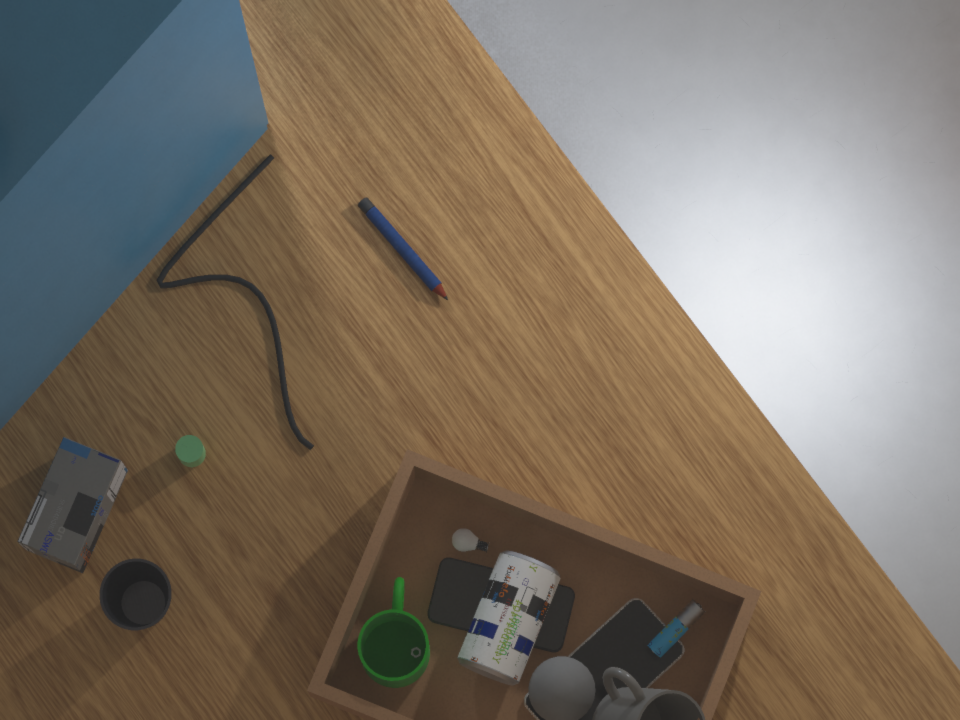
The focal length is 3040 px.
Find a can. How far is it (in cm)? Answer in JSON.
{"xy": [509, 617], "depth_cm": 301.3}
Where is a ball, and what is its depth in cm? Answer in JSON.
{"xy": [561, 689], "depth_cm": 299.1}
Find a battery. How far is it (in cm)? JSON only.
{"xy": [676, 628], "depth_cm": 304.5}
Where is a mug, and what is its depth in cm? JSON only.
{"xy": [394, 644], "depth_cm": 306.9}
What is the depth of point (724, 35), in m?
3.96
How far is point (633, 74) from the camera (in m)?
3.95
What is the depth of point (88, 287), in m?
3.02
